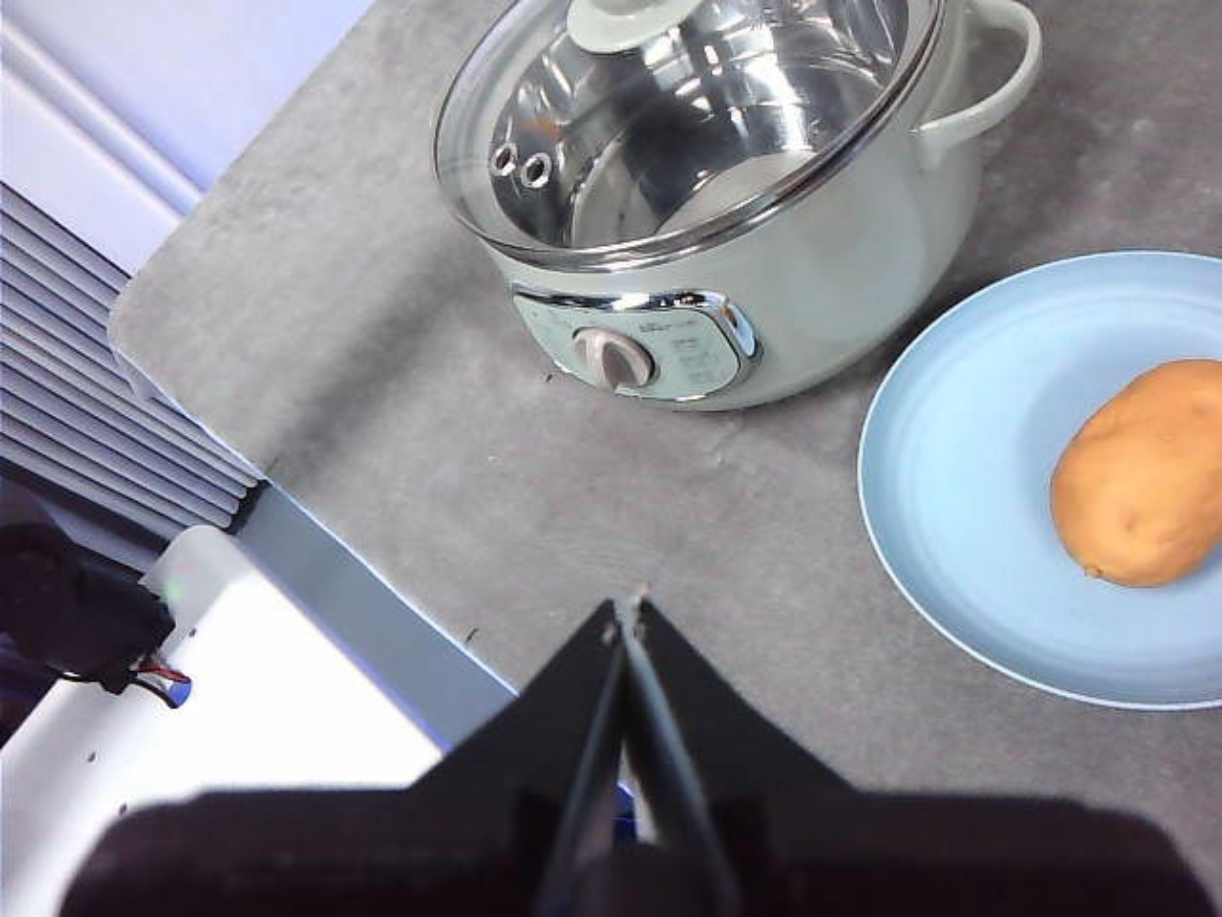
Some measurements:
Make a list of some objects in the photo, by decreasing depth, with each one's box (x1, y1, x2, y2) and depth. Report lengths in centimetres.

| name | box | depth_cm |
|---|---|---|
| white electric cooking pot | [433, 0, 1041, 409] | 51.8 |
| glass lid | [433, 0, 943, 269] | 47.9 |
| light blue plate | [859, 252, 1222, 709] | 39.2 |
| orange sweet potato | [1050, 359, 1222, 586] | 30.6 |

